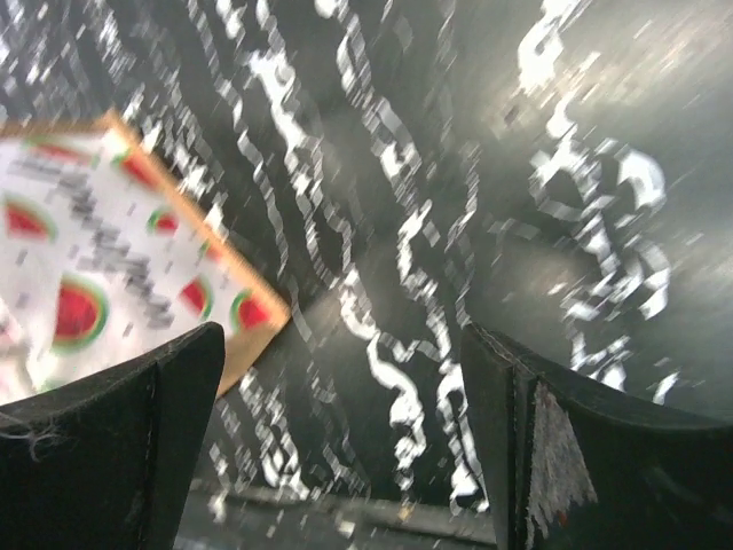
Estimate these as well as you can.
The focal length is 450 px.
From point (x=261, y=296), how far is point (x=688, y=378)?
Options: 18.3 in | 10.3 in
Answer:
10.3 in
Estimate how far from the lens point (x=474, y=242) is.
Options: 9.9 in | 20.3 in
Answer:
9.9 in
I'd like to know which is nearer the camera: point (x=261, y=296) or point (x=467, y=241).
Options: point (x=261, y=296) | point (x=467, y=241)
Answer:
point (x=467, y=241)
Please tell me the depth of point (x=585, y=431) as seen from the camera.
Options: 1.8 in | 4.4 in | 6.9 in | 2.8 in
Answer:
2.8 in
How much is the distance from point (x=474, y=242) to point (x=585, y=431)?
Options: 7.3 in | 12.5 in | 2.5 in | 4.3 in
Answer:
7.3 in
Could you work out the distance between point (x=631, y=512) and point (x=688, y=448)?
Answer:
0.8 in.
If I'm looking through this camera, how far away is point (x=688, y=448)?
Options: 1.9 in | 3.6 in | 1.1 in
Answer:
1.9 in
What's the camera's distance to point (x=631, y=512)?
Options: 11.8 in | 25.6 in | 2.5 in | 5.4 in
Answer:
2.5 in
